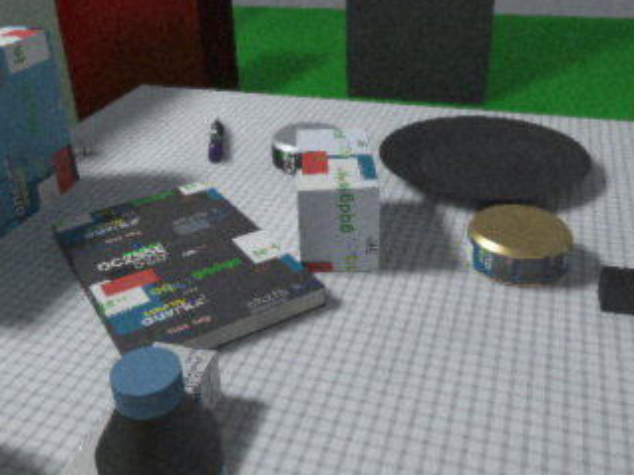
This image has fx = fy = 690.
The actual distance between the point at column 92, row 249 and the book at pixel column 183, row 271 is close to 3.8 inches.
Going straight from the point at column 326, row 173 to the can at pixel column 519, row 245 covers 6.6 inches.
The distance between the lens and the book at pixel column 183, row 271 is 22.6 inches.
The depth of the can at pixel column 519, row 245 is 22.2 inches.
A straight line from the point at column 199, row 336 to the point at column 104, row 70 would be 76.1 inches long.
